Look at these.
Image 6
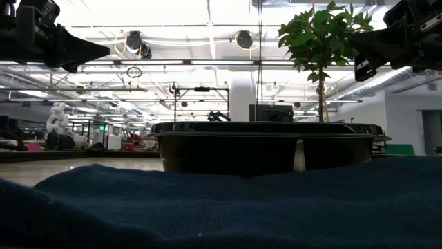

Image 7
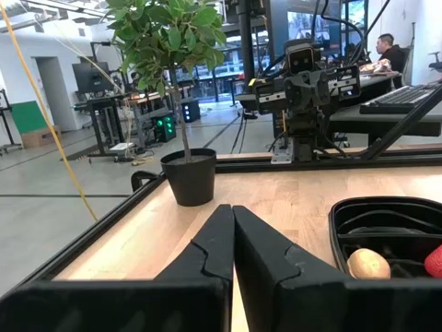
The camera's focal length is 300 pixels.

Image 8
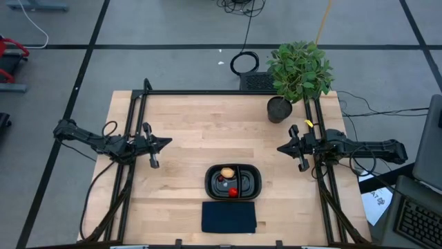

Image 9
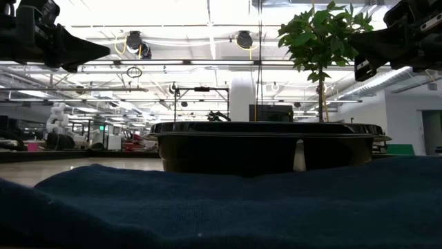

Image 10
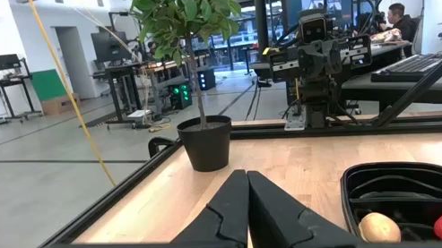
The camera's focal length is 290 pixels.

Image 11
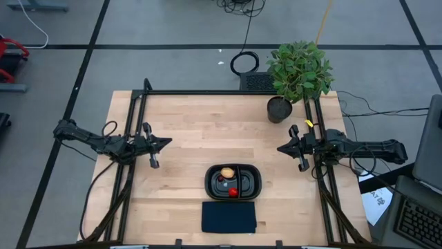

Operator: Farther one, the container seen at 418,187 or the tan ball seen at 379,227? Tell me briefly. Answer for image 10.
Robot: The container is further.
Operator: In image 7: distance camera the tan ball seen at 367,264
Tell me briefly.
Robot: I'd estimate 33.0 cm.
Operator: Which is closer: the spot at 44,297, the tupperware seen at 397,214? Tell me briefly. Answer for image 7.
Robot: The spot at 44,297 is in front.
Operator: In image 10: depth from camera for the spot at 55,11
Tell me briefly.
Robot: About 592.0 cm from the camera.
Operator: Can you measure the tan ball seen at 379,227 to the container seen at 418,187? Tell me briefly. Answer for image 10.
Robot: About 12.8 cm, straight-line.
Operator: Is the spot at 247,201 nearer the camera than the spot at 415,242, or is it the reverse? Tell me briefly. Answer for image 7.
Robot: That would be the spot at 415,242.
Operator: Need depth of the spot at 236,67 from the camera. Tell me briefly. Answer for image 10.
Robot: Roughly 575.6 cm.
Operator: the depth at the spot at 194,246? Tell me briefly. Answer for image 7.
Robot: Close to 7.3 cm.
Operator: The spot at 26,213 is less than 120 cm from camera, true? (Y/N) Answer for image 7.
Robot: N
